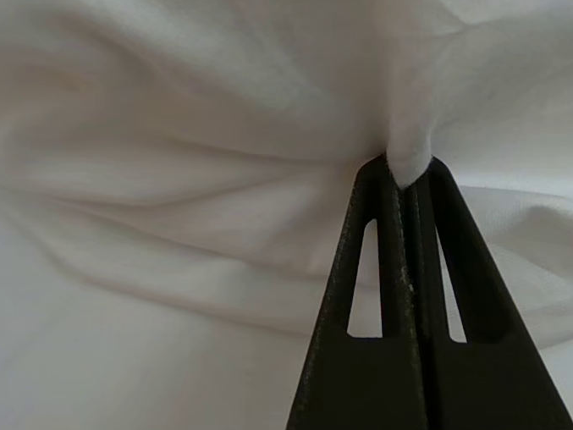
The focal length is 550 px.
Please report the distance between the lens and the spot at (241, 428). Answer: 13.7cm
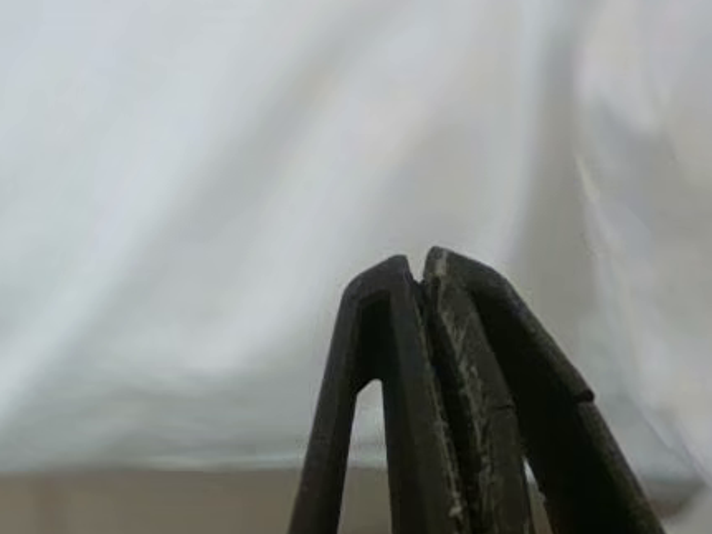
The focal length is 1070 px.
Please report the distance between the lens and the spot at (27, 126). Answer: 34.7cm
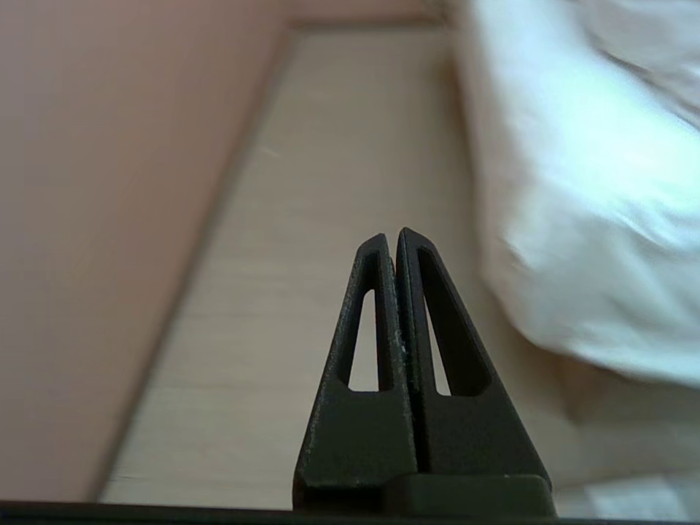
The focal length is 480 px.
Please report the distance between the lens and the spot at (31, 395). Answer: 71.3cm
